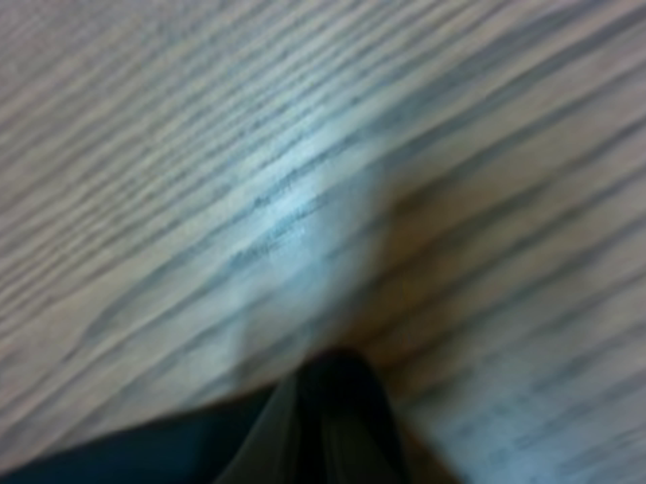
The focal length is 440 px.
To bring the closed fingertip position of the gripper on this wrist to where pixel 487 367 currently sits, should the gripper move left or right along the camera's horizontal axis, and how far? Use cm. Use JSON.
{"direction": "right", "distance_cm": 4.2}

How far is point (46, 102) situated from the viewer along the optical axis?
11.1 cm

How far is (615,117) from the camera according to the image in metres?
0.096

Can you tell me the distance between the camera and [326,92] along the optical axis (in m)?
0.102

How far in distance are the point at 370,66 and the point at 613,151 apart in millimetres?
56

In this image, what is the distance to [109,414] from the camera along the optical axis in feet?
0.380

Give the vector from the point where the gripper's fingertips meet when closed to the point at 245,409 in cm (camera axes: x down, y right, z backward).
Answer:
(0.8, -1.6, -1.4)

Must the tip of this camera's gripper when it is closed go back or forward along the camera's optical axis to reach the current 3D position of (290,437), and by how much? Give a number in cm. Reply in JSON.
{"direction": "back", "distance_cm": 2.9}

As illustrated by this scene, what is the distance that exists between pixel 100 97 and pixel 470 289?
4.07 inches

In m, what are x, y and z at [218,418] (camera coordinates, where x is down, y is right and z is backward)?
(0.045, -0.026, -0.109)

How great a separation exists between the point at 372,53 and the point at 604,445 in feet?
0.344

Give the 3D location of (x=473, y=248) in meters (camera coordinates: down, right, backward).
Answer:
(0.001, 0.034, -0.101)

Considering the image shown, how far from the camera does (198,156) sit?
0.107 meters

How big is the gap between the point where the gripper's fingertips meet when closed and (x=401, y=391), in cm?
2.5

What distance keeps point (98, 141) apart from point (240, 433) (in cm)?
8.2

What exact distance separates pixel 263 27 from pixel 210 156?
0.033 meters

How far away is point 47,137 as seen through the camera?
0.112 m

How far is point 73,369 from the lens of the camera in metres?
0.116

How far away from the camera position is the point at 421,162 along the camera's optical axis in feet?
0.332

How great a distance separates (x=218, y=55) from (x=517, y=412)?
11.1cm

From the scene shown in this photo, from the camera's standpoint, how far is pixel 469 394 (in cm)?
10.4

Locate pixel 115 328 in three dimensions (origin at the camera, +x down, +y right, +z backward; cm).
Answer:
(2.3, -5.5, -11.4)
